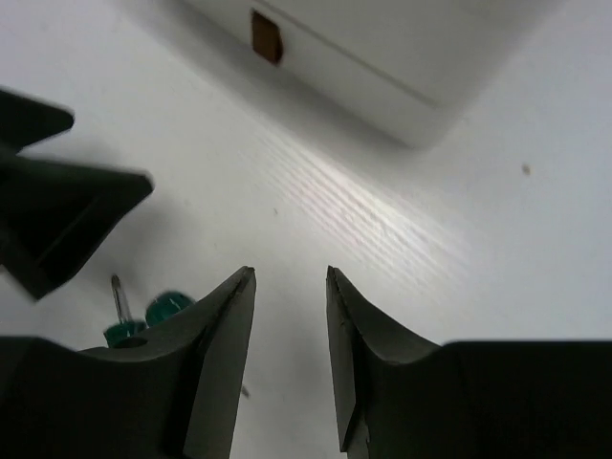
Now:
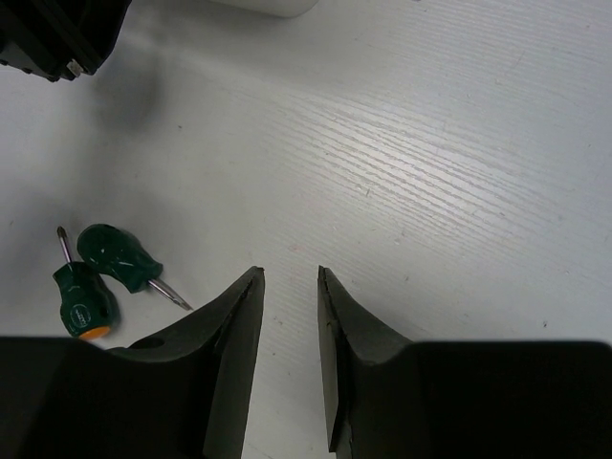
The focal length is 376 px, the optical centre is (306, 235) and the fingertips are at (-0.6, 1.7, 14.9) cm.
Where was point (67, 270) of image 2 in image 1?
[120, 328]
